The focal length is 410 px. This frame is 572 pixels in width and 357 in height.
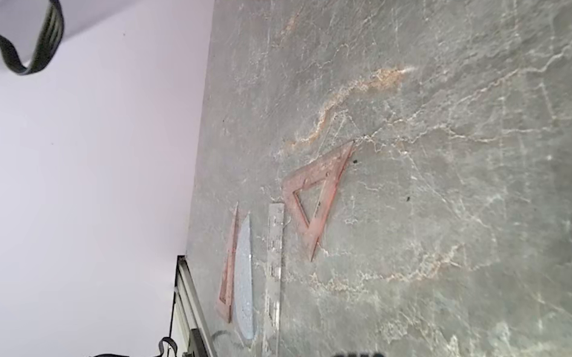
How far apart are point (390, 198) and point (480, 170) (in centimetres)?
5.8

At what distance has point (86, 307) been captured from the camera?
0.781m

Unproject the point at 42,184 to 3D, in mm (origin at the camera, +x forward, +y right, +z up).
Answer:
(723, -379, -5)

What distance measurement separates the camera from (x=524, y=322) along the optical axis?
125 mm

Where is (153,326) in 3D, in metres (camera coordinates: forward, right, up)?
(0.816, -0.233, -0.251)

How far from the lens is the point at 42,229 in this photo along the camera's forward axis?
2.419 feet

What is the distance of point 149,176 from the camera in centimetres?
75.6

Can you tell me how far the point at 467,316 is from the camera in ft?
0.483

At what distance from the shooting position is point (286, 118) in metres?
0.338

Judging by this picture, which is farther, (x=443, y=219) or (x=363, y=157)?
(x=363, y=157)

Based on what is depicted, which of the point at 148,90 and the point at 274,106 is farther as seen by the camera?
the point at 148,90

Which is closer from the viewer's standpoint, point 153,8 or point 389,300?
point 389,300

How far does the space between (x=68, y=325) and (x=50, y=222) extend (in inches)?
6.83

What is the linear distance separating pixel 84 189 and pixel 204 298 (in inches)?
11.86

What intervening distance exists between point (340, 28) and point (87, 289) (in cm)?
68.6

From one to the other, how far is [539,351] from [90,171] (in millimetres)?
734

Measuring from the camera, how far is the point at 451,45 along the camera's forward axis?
0.528ft

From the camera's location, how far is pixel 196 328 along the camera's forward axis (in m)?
0.607

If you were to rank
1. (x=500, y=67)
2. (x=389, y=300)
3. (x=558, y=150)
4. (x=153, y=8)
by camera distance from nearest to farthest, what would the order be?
(x=558, y=150) → (x=500, y=67) → (x=389, y=300) → (x=153, y=8)

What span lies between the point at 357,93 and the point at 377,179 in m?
0.053

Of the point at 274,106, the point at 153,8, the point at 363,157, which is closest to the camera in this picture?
the point at 363,157

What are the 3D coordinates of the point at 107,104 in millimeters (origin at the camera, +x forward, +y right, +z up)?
(720, -285, 117)

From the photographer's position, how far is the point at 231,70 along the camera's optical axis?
546 millimetres
